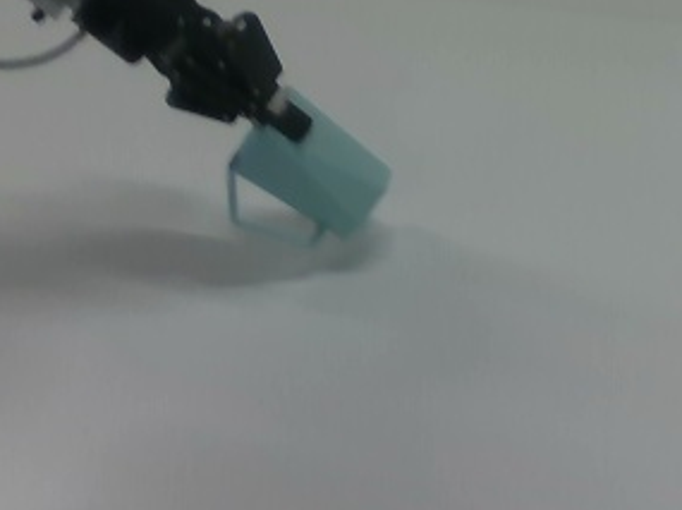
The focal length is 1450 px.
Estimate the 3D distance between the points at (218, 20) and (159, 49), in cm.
6.5
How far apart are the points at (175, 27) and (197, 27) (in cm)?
1.9
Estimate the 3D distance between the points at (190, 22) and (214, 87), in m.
0.061
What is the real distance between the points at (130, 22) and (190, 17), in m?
0.041
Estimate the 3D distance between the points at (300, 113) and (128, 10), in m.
0.145
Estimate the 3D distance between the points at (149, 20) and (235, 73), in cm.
7.4
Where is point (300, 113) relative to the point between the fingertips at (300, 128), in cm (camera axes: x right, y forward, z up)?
0.1, -1.3, 1.1
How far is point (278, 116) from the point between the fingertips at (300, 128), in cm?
2.3
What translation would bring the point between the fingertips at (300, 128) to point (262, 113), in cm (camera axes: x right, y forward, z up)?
-2.7, -0.9, 1.1
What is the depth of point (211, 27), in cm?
101.0
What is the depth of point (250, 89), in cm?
103.7
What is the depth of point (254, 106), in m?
1.056
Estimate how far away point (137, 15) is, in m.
1.000
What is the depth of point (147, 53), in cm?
105.5
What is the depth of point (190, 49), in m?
1.021
